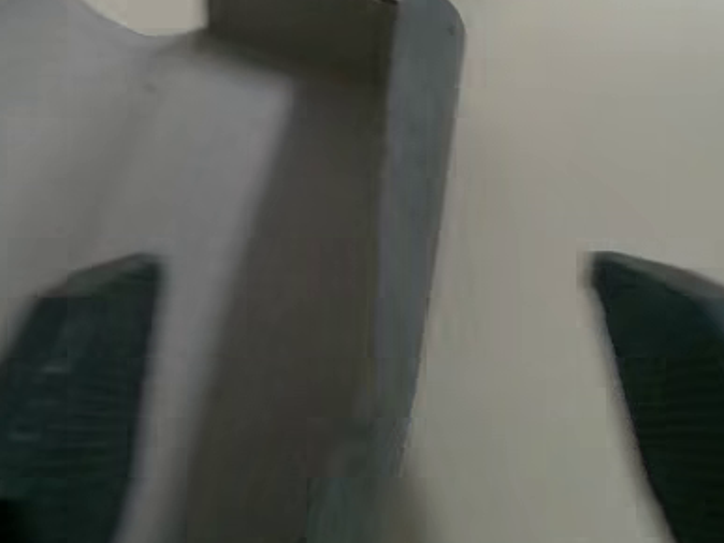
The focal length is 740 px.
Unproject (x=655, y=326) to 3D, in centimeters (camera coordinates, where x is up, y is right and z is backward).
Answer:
(-0.6, 3.4, -8.8)

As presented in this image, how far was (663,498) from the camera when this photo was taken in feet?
0.285

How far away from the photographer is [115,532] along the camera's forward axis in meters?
0.079

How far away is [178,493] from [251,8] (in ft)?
0.349

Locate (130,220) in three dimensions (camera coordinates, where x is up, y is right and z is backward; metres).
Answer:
(0.010, -0.045, -0.139)

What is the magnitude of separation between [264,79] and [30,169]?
55 millimetres

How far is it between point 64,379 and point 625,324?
0.066 m

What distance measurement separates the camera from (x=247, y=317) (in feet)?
0.426

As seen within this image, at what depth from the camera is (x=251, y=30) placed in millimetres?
166

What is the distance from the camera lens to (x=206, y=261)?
0.137 meters

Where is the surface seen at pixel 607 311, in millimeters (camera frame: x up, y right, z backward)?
(-5, 32, -100)

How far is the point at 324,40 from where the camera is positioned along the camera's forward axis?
0.532 feet

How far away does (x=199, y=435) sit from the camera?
0.115 meters

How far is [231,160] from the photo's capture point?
151 millimetres

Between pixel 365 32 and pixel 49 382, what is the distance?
0.375 ft

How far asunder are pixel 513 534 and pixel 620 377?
3.4 cm

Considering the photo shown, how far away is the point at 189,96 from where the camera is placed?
0.525 ft
